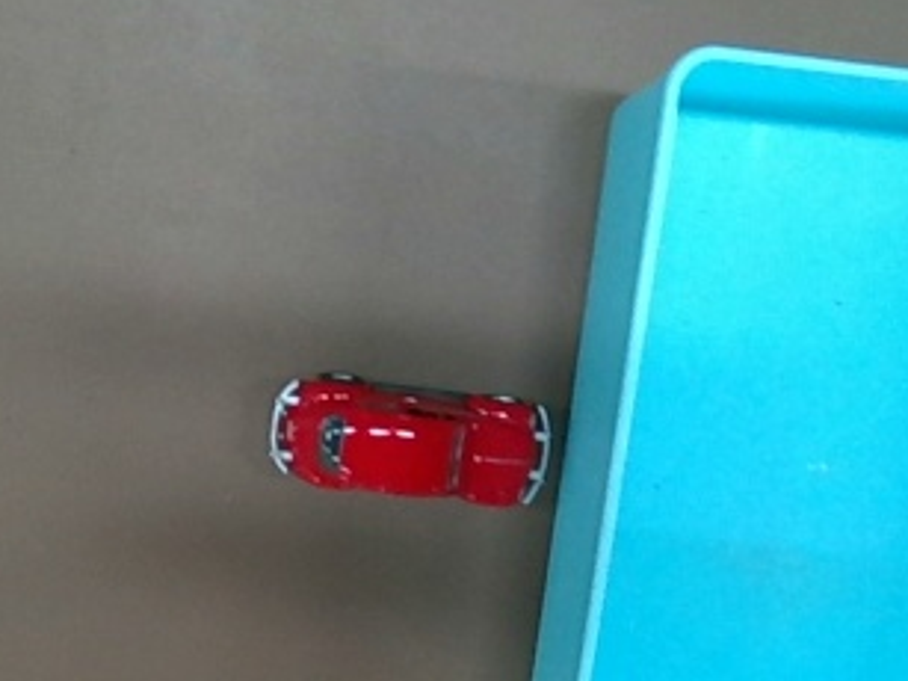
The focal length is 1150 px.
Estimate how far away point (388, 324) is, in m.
0.49
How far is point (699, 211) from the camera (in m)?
0.48
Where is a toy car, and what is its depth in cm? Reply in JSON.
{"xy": [347, 433], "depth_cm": 46.1}
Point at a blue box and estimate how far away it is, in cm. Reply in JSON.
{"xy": [897, 611], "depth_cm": 51.6}
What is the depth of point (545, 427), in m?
0.49
